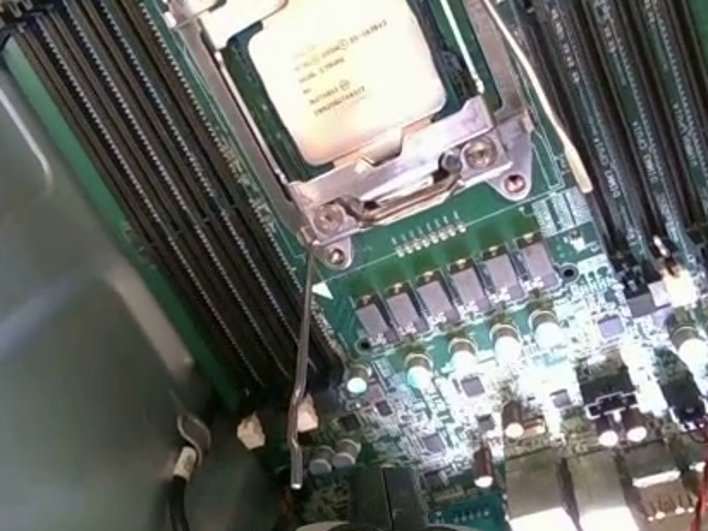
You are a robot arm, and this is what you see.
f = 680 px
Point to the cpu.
(x=346, y=64)
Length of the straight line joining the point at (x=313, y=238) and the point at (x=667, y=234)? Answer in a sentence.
In the real scene, the point at (x=313, y=238) and the point at (x=667, y=234) are separated by 10.0 centimeters, point to point.
